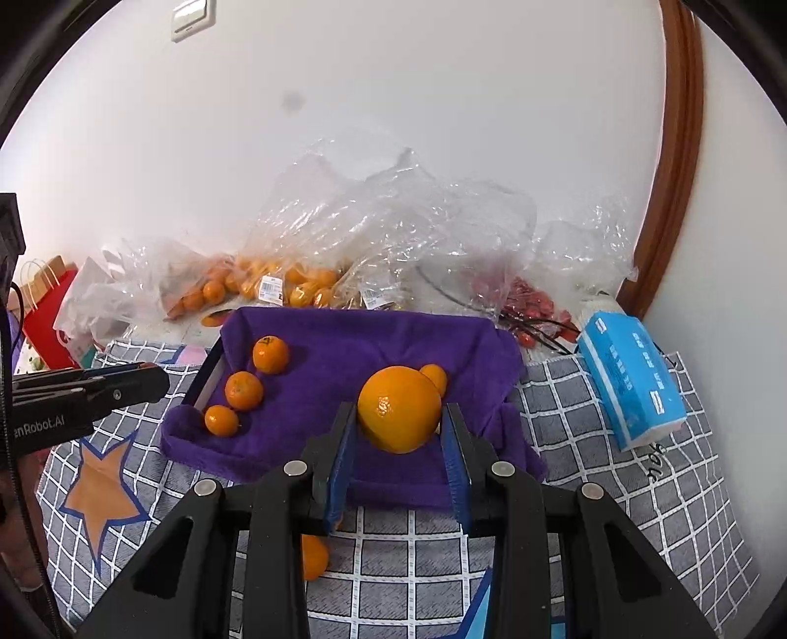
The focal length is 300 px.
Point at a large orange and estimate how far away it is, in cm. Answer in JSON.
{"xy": [399, 408], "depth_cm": 10.5}
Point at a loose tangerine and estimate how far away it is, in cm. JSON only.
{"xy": [314, 558], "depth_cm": 17.0}
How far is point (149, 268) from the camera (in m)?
0.30
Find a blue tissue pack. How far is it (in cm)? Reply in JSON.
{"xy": [630, 374], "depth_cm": 24.0}
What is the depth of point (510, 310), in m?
0.37
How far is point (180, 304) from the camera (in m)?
0.39
